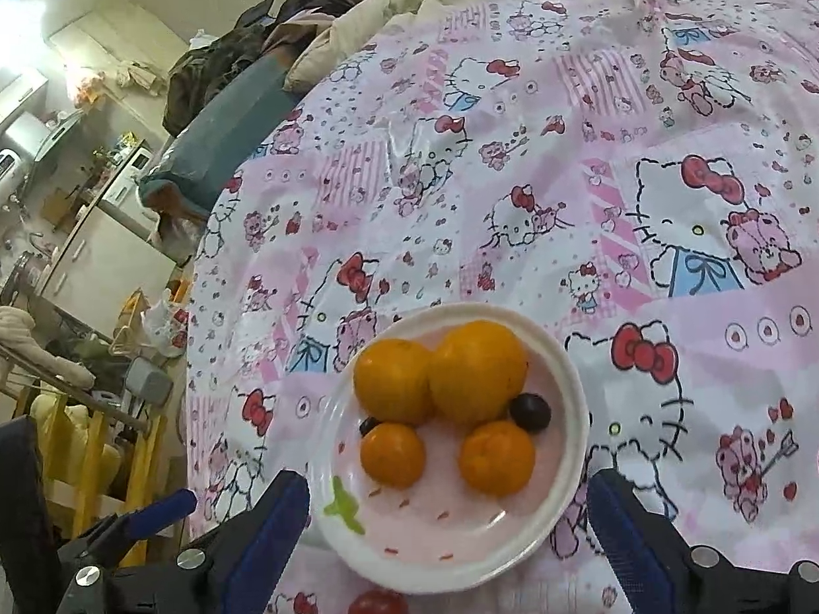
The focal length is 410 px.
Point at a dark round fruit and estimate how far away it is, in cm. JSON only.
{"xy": [528, 408], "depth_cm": 23.4}
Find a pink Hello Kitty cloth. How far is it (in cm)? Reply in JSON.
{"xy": [736, 193], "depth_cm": 21.8}
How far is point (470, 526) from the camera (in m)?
0.24
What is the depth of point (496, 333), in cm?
24.0
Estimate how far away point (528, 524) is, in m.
0.21
